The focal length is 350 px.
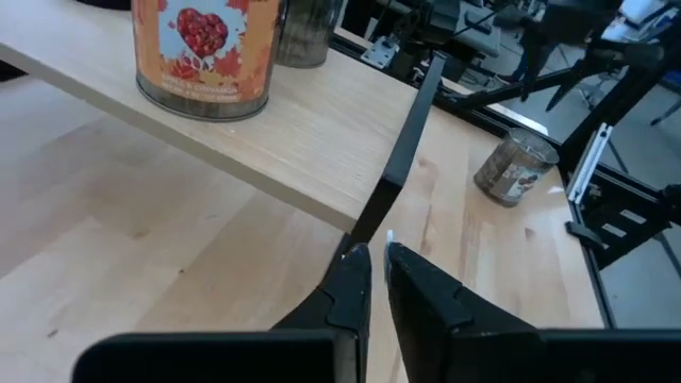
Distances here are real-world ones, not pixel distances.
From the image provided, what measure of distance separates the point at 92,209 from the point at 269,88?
0.626ft

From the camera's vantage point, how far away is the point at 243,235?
0.322m

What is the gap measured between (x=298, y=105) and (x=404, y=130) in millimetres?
83

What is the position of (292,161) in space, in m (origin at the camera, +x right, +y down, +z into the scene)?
(-0.028, -0.019, 0.190)

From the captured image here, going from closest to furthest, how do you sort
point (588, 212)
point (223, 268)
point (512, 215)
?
point (223, 268) → point (512, 215) → point (588, 212)

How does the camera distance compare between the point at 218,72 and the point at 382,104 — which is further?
the point at 382,104

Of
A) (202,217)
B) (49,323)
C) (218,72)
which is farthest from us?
(202,217)

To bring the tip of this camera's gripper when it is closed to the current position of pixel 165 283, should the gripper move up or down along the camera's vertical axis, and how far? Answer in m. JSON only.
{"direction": "down", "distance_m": 0.050}

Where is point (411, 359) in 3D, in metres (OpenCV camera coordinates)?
(0.016, 0.039, 0.081)

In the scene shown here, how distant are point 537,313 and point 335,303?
0.391m

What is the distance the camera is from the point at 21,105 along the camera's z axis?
34.4 cm

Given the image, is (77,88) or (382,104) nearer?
(77,88)

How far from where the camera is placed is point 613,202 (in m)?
0.679

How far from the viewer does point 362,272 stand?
0.083 metres

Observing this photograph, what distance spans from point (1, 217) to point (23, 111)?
0.139 metres

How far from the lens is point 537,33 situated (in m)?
0.414

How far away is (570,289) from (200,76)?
46.7 centimetres

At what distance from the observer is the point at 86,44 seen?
0.205 metres

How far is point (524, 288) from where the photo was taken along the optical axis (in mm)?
396

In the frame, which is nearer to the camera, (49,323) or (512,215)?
(49,323)

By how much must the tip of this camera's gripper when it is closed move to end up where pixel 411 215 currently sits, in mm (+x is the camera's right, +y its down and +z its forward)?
(73, 6, 312)

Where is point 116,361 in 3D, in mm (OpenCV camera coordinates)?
(-24, 18, 36)

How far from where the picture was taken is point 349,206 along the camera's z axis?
0.588 feet

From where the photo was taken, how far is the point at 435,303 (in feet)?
0.219

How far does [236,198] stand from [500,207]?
36.8cm

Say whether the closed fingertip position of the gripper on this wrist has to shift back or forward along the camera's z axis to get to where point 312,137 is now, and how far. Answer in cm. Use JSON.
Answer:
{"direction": "forward", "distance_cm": 10.3}

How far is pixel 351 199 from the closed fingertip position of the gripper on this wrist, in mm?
76
